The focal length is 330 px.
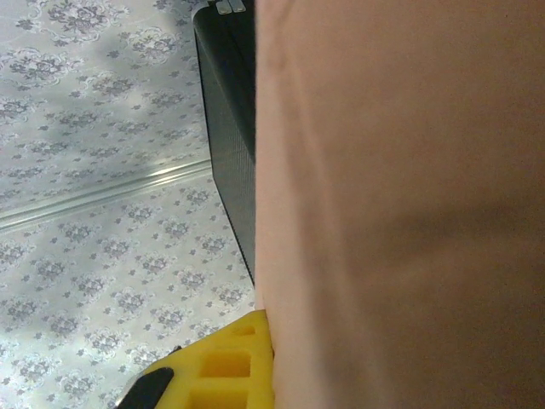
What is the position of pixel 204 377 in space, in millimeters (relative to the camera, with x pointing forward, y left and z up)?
(66, 14, -35)

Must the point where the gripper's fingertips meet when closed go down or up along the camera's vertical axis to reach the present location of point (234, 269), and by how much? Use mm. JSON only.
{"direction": "down", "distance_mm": 106}

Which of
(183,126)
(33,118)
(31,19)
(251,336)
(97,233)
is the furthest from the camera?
(97,233)

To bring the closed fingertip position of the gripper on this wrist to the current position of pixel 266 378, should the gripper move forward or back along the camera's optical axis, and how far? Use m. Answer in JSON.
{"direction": "back", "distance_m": 0.033}

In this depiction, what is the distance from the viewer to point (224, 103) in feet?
0.83

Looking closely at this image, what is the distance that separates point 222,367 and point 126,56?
1.397 ft

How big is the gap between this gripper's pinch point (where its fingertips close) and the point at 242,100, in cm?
17.8

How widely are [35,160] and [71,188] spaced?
0.14 metres

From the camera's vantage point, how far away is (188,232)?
73.3cm

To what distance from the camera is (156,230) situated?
0.72 m

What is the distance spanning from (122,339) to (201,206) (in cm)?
31.3

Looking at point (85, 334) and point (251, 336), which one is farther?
point (85, 334)

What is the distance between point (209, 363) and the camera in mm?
71

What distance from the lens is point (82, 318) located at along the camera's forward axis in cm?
65.7

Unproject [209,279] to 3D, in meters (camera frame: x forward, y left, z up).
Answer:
(0.714, 0.139, -0.159)

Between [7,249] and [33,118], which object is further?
[7,249]

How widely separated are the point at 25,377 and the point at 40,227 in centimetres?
28.4

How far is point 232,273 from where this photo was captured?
72.4 centimetres

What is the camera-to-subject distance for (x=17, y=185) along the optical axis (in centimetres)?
58.6

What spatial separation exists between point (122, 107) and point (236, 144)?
0.32 metres

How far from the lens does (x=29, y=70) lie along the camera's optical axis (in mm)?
370

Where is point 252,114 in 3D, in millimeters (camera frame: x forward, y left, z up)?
(226, 14, 61)

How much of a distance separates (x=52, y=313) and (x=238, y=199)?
55.6 cm

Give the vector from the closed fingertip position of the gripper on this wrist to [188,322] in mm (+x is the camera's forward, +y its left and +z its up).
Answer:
(592, 177, -208)

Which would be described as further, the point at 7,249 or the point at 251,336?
the point at 7,249

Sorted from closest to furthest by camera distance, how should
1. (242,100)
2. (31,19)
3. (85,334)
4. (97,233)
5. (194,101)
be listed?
(242,100)
(31,19)
(194,101)
(85,334)
(97,233)

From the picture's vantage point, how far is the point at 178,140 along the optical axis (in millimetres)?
646
